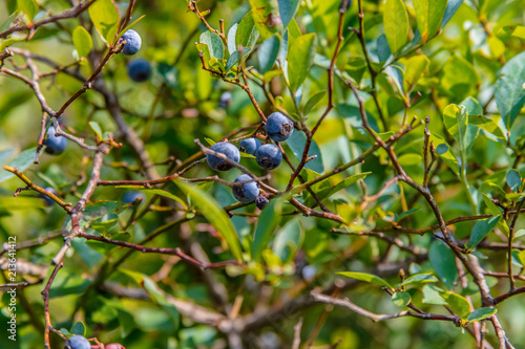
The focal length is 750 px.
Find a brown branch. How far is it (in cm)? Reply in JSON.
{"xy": [158, 252], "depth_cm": 25.0}
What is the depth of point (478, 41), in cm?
29.9
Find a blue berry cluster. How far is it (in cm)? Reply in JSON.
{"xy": [260, 154], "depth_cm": 22.1}
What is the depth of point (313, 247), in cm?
31.4
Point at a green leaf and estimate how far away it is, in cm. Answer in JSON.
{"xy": [213, 216], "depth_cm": 19.0}
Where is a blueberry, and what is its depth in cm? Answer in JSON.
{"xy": [227, 152], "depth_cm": 21.9}
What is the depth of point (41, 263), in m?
0.31
